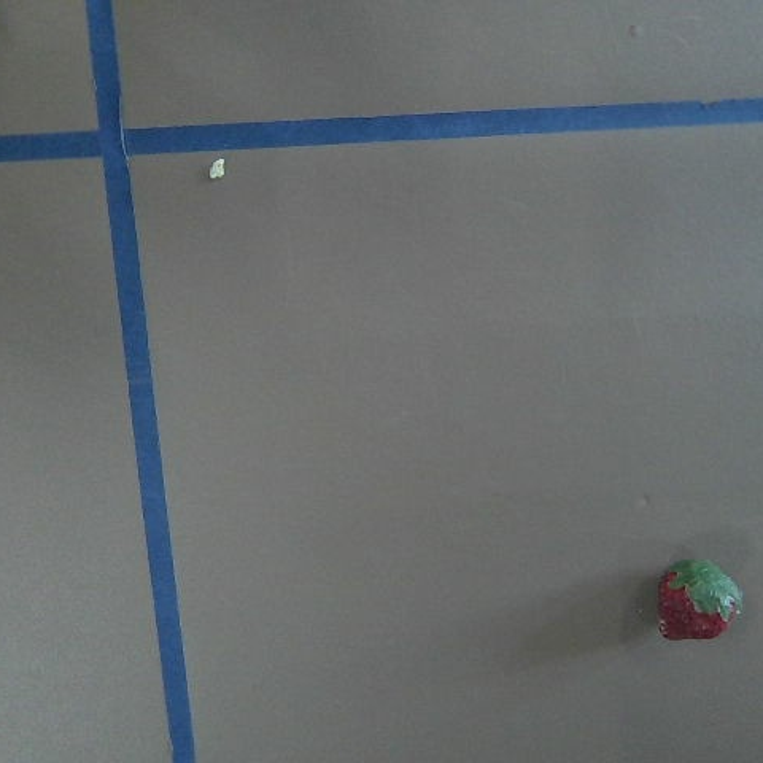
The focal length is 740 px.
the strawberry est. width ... 32 mm
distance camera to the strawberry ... 298 mm
